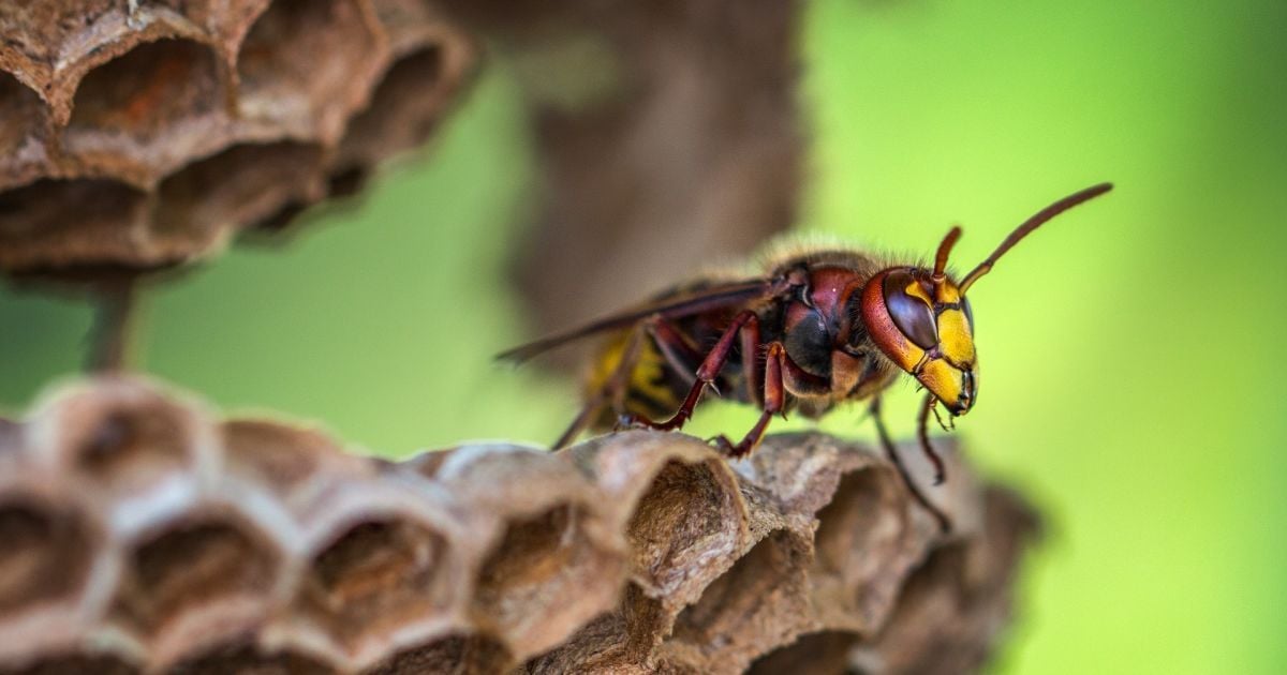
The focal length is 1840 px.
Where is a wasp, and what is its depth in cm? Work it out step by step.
Pixel: (797, 342)
Edges: (498, 358), (1111, 188)
Span in the image = sqrt((1111 - 498)^2 + (358 - 188)^2) = 636 px
Real span ≈ 2.4 cm
Distance from the camera = focal length * real span / span in the image = 1840 * 2.4 / 636 = 6.9 cm
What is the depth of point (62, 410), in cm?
4.5
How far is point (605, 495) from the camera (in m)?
0.054
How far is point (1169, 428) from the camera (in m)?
0.081
